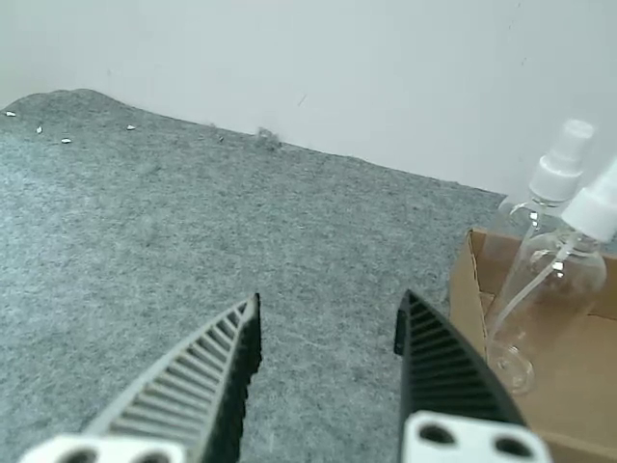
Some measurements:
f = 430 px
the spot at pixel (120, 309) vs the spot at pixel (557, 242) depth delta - 0.072 metres.
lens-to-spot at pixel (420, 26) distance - 0.481 metres.
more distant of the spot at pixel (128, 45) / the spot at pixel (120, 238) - The spot at pixel (128, 45).
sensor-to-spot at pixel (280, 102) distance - 0.589 metres.
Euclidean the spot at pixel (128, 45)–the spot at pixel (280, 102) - 0.242 metres.
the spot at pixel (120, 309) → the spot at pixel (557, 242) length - 0.291 metres.
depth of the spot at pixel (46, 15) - 0.650 metres.
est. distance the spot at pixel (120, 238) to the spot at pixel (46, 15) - 0.479 metres.
